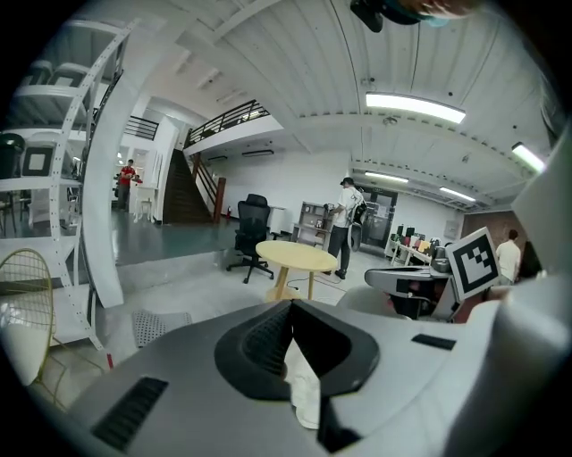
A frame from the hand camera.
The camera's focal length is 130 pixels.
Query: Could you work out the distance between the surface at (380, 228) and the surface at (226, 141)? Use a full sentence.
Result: From the surface at (380, 228) to the surface at (226, 141) it is 5.93 m.
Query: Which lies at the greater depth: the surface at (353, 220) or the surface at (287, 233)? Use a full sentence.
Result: Of the pair the surface at (353, 220) and the surface at (287, 233), the one farther out is the surface at (287, 233).
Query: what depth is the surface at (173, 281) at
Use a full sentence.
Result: The image puts the surface at (173, 281) at a depth of 1.21 m.
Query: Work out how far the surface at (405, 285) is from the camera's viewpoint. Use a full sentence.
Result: The surface at (405, 285) is at a depth of 0.14 m.
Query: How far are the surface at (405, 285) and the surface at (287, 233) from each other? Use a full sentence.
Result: The Euclidean distance from the surface at (405, 285) to the surface at (287, 233) measures 3.65 m.
